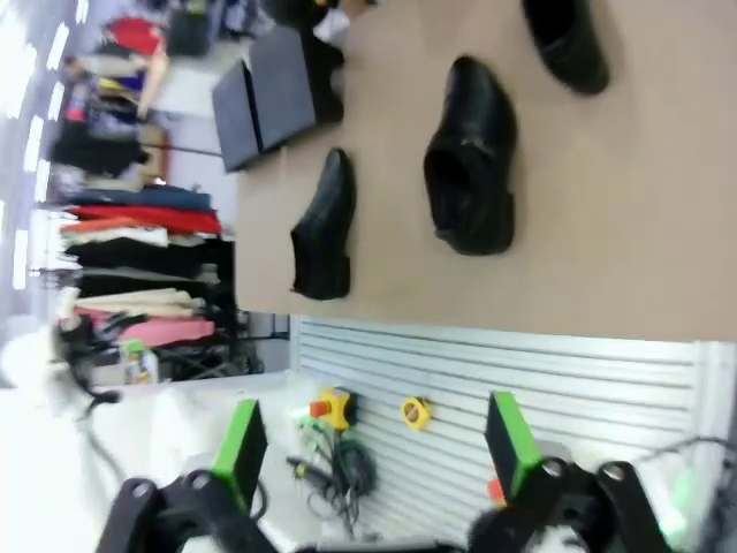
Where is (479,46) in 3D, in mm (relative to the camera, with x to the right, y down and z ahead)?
(158, -337, 511)

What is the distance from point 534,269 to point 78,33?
6.173 meters

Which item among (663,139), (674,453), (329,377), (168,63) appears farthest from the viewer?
(168,63)

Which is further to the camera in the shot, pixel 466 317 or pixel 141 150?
pixel 141 150

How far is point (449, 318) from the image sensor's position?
0.568 meters

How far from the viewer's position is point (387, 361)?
0.866 m

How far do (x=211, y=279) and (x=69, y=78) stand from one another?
4400 mm

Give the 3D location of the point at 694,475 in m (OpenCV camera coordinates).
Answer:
(0.426, 0.247, 0.383)

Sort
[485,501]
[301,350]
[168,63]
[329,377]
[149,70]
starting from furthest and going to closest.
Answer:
[149,70] → [168,63] → [301,350] → [329,377] → [485,501]

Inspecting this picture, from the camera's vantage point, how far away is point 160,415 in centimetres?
86.4

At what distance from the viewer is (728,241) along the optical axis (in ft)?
0.953

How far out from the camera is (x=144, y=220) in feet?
5.526

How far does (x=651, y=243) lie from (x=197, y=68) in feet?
11.222

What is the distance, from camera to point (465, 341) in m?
0.709

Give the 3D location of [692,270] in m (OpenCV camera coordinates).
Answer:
(0.317, -0.015, 0.322)

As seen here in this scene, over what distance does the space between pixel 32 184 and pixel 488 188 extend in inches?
206.96

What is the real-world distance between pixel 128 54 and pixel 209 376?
3054 millimetres

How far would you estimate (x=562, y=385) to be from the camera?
1.849ft

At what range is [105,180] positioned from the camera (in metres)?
1.624

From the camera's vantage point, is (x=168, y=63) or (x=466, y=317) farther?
(x=168, y=63)

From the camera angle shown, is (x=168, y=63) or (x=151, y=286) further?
(x=168, y=63)

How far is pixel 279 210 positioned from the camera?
0.940 metres

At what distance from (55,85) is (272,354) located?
4.418 meters
